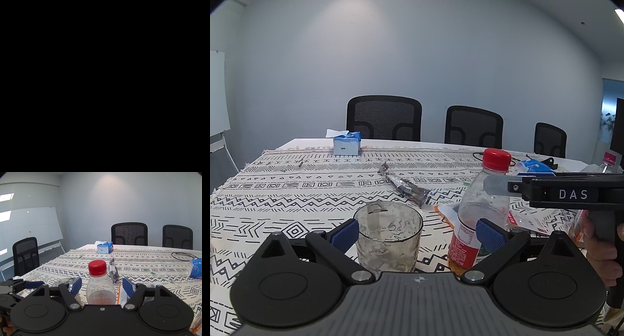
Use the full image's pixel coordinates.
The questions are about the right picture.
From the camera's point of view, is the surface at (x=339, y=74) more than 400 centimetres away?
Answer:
nope
